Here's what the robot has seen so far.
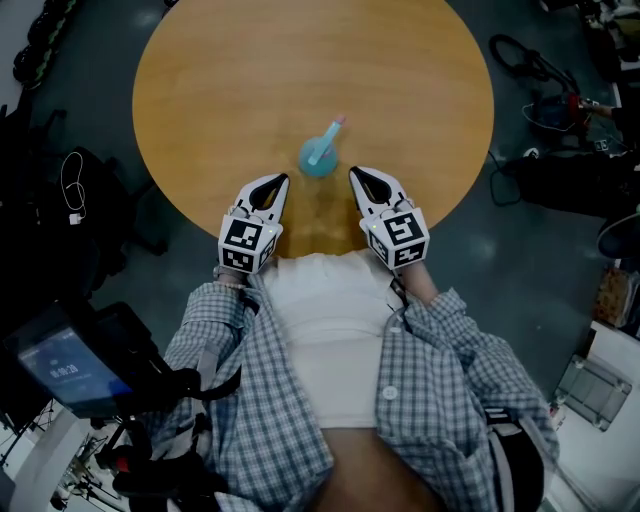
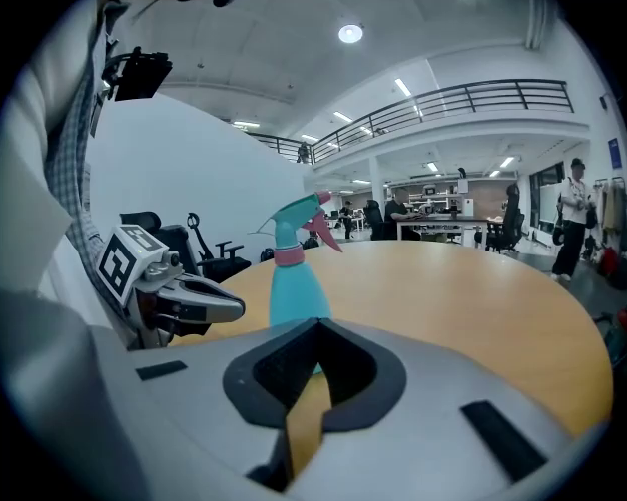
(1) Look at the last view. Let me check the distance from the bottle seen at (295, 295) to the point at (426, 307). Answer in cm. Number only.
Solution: 27
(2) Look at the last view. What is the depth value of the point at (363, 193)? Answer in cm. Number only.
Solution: 458
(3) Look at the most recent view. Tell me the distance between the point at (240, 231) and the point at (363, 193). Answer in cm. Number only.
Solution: 397
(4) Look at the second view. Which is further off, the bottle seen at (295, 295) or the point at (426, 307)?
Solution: point at (426, 307)
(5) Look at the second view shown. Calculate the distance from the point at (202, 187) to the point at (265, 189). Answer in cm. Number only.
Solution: 112
